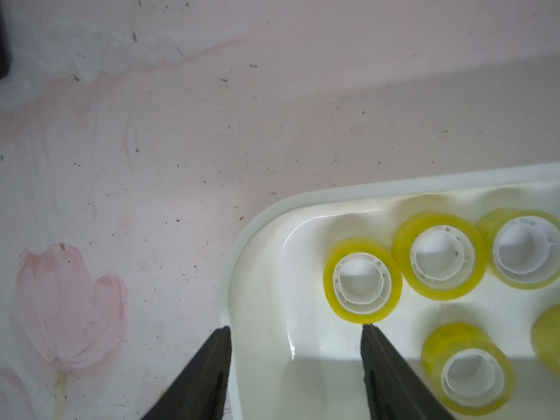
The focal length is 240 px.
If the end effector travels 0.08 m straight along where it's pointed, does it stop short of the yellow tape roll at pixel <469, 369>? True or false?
False.
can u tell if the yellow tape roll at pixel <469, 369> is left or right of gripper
Right.
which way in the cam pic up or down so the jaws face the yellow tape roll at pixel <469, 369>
Down.
